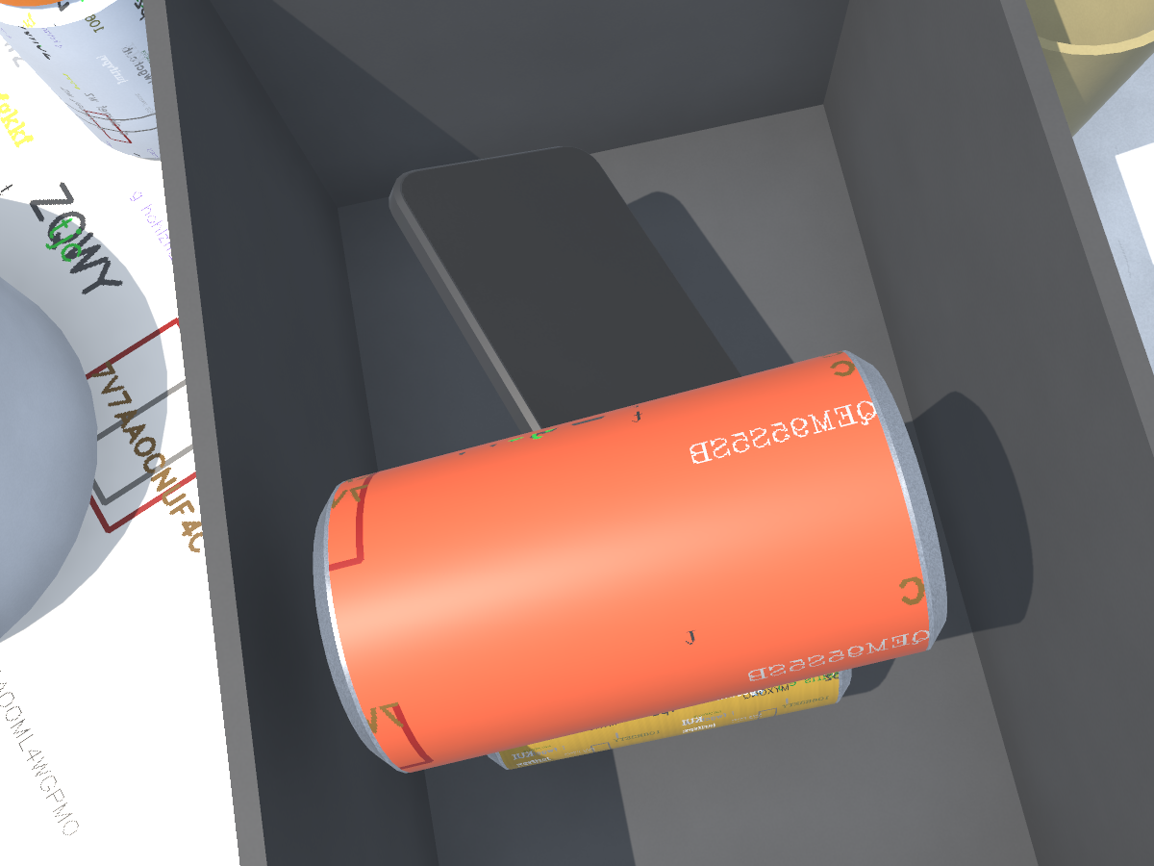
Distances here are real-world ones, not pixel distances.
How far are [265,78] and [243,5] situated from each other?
3.6 cm

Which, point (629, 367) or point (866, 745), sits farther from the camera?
point (866, 745)

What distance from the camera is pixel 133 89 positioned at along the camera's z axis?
411 millimetres

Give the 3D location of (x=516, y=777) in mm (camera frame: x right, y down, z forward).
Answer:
(-20, 115, 391)

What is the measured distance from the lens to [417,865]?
35.6 centimetres

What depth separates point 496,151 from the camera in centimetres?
43.1

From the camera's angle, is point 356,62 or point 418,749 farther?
point 356,62

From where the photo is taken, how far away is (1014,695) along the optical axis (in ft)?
1.185

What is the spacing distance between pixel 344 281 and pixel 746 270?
148 mm

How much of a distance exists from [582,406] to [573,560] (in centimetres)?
9.1

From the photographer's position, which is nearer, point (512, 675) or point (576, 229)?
point (512, 675)

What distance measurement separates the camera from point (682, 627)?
0.226 m

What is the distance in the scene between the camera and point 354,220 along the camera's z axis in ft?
1.466

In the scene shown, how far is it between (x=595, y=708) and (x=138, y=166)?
1.078 ft

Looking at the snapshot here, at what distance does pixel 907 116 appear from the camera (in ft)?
1.141

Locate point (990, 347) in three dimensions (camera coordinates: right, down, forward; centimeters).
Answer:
(11.2, -2.3, 31.8)

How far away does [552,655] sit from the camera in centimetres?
22.8
